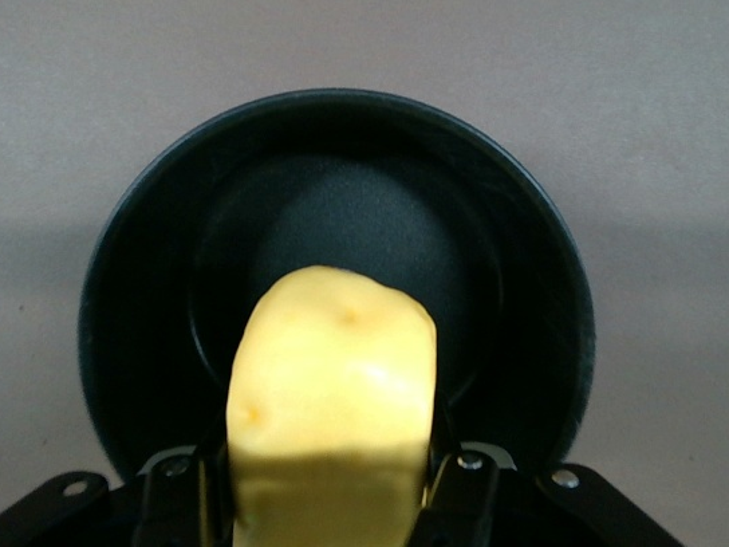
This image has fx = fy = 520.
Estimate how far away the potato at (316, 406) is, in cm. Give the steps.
Actual size ≈ 5.2 cm
Edges: (227, 406), (433, 406)
Apparent size = 433 - 227 = 206 px
Depth = focal length * actual size / apparent size = 520 * 5.2 / 206 = 13.1 cm
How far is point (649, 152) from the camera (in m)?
0.251
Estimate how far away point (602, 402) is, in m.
0.260
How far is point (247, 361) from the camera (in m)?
0.132
